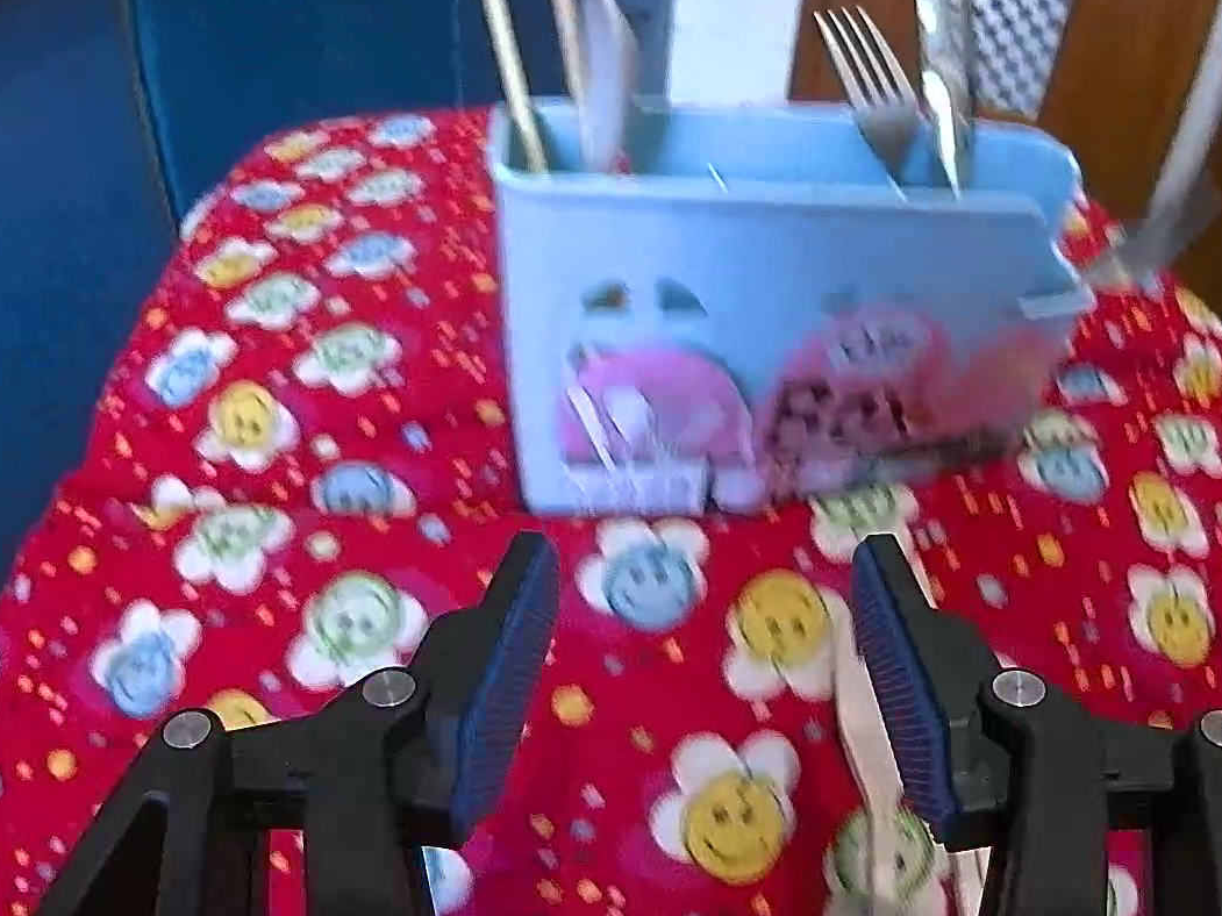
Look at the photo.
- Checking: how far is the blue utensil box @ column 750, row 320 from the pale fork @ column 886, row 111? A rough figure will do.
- Approximately 4 inches.
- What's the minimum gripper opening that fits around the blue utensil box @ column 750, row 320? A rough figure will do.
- That'd be about 5 inches.
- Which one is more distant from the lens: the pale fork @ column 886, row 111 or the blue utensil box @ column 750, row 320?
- I think the pale fork.
